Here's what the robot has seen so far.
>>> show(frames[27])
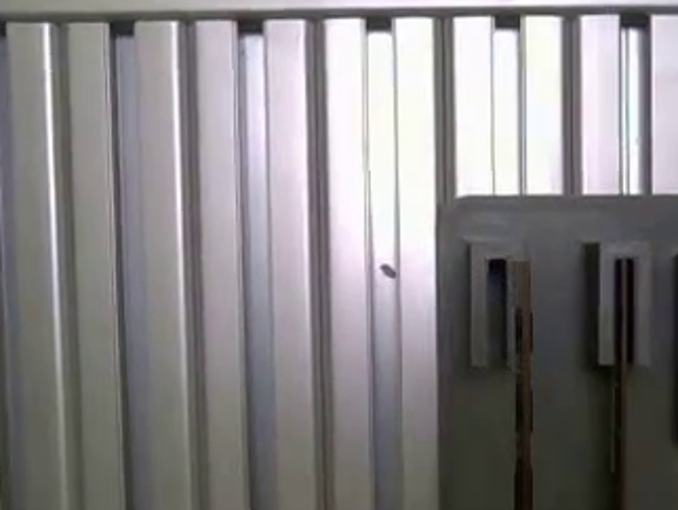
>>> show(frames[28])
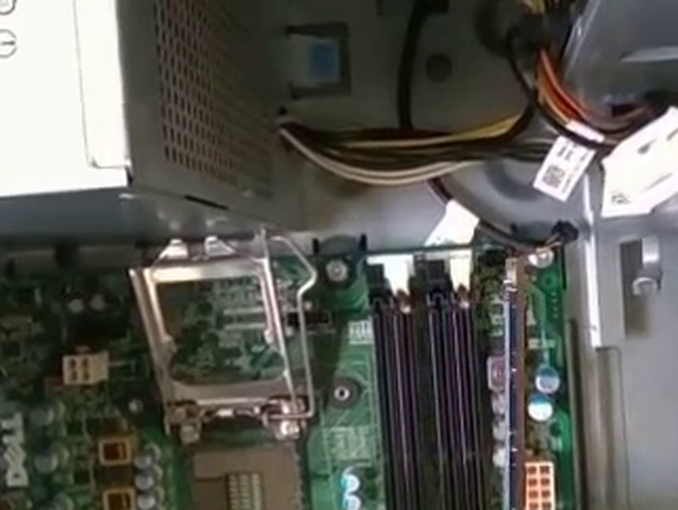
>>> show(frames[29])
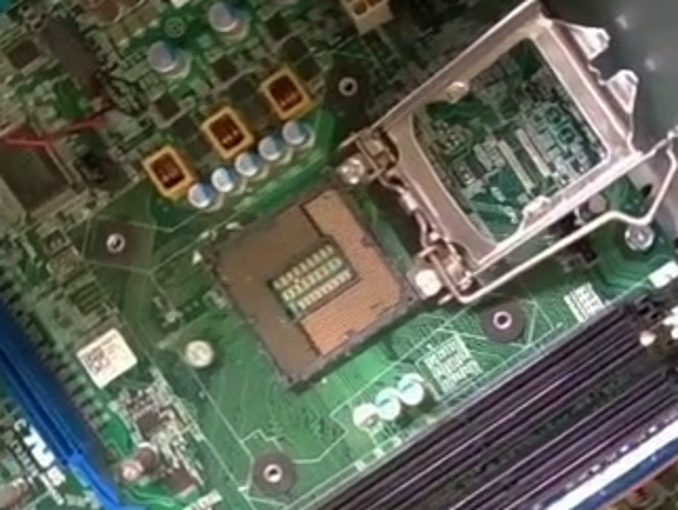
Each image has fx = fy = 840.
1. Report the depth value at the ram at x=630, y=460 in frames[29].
19.4 centimeters.
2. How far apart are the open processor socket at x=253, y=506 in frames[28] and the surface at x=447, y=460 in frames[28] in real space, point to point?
7.2 centimeters.
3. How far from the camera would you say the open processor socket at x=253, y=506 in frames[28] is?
29.9 centimeters.
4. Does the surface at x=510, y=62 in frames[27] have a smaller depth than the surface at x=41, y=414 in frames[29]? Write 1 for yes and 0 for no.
0
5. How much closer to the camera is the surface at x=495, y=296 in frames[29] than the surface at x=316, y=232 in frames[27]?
4.4 centimeters.
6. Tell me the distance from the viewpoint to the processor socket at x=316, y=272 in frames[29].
22.6 centimeters.
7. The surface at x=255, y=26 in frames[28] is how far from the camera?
26.7 centimeters.
